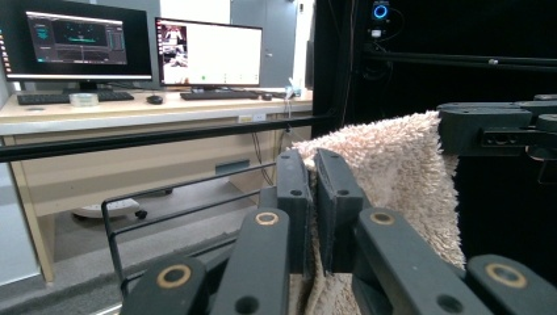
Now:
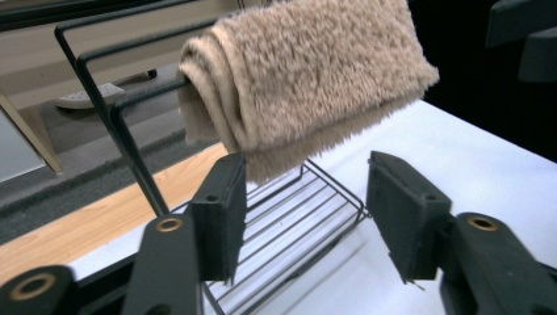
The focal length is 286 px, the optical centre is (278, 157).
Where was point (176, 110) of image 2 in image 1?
[184, 227]
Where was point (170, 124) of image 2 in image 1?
[173, 241]
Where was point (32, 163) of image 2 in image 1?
[27, 270]
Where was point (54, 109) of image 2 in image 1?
[70, 216]
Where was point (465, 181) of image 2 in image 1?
out of view
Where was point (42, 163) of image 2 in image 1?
[37, 271]
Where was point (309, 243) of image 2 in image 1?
out of view
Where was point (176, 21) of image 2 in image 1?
[199, 151]
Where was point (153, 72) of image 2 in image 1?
[169, 190]
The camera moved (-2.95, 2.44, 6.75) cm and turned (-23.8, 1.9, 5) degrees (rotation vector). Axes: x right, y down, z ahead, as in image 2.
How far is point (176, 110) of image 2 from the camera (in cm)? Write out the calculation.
Same point in image 1: (184, 227)
Lens distortion: small
With the camera's turn undone = (184, 227) rotated by (23.8, -1.9, -5) degrees = (176, 115)
Parallax in y = 115 − 110 = 5 px, too small to triangulate
Depth by eye ≈ 162.0 cm
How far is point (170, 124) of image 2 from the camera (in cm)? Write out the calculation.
Same point in image 1: (173, 241)
Lens distortion: small
With the camera's turn undone = (173, 241) rotated by (23.8, -1.9, -5) degrees = (169, 129)
Parallax in y = 129 − 124 = 5 px, too small to triangulate
Depth by eye ≈ 153.3 cm
